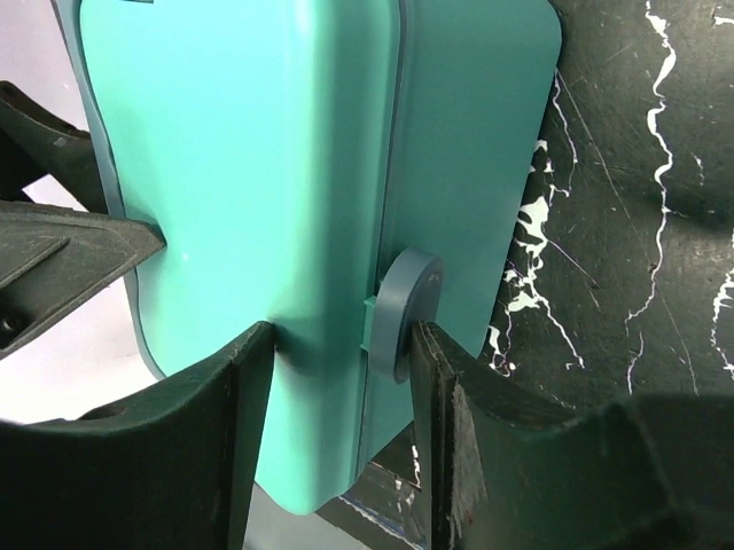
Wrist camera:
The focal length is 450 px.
[INFO] extra depth of the point at x=576, y=272 over the kit at x=252, y=172: 4.1 inches.
[INFO] extra depth of the point at x=25, y=240 over the round grey disc at x=404, y=300: 1.3 inches.
[INFO] the point at x=372, y=303 range from camera: 5.7 inches.
[INFO] the point at x=55, y=75 → the round grey disc at x=404, y=300 length: 26.6 inches.
[INFO] dist the point at x=576, y=272 to the kit at x=252, y=172: 6.9 inches.
